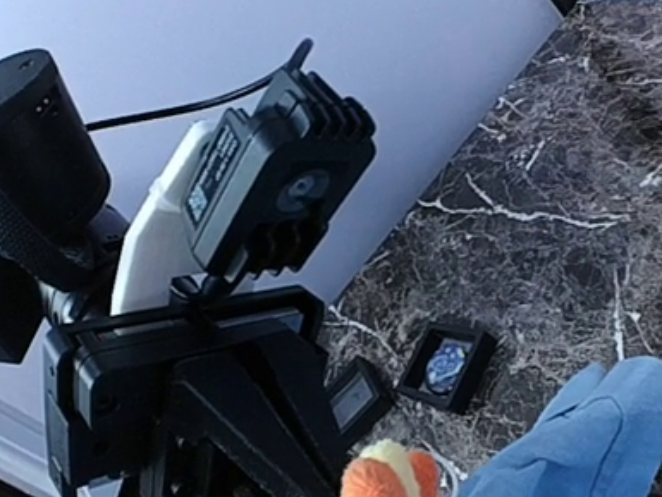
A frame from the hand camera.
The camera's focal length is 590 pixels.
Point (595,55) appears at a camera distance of 0.583 m.
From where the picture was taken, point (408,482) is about 0.106 m away.
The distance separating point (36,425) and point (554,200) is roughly 0.503 m.
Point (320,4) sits 0.632 m from the camera.
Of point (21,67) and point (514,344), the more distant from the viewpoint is point (514,344).
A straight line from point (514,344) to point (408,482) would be 0.368 m long.
